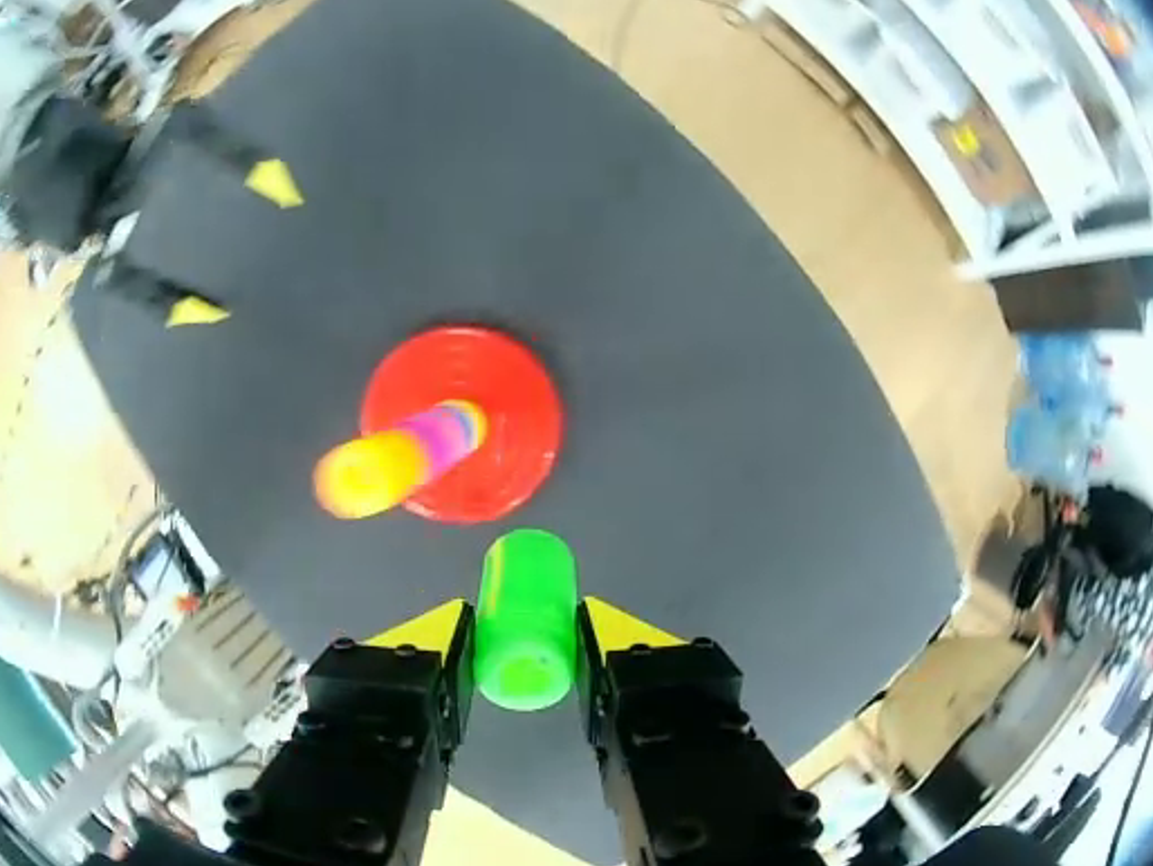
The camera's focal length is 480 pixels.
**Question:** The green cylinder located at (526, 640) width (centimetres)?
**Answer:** 2

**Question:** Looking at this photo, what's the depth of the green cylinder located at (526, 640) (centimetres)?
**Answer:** 10

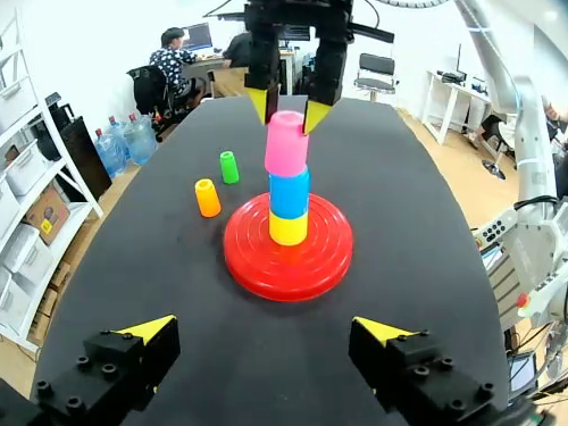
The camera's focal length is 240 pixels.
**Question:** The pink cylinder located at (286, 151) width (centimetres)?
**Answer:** 4

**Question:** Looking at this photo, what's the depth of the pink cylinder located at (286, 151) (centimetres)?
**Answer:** 20

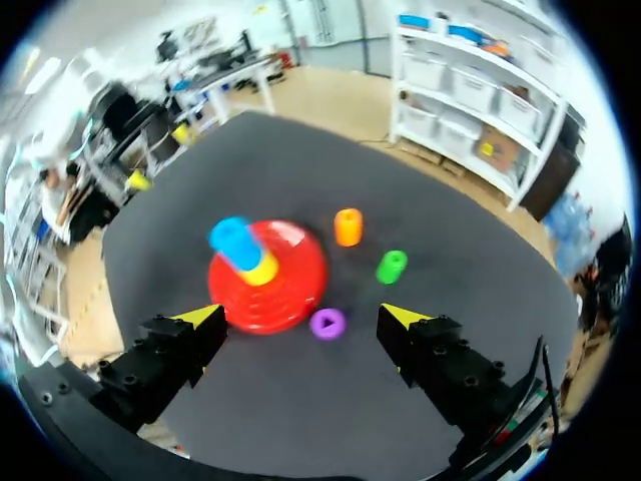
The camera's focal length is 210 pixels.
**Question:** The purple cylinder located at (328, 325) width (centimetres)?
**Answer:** 4

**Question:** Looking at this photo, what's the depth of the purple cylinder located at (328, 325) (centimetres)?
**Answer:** 22

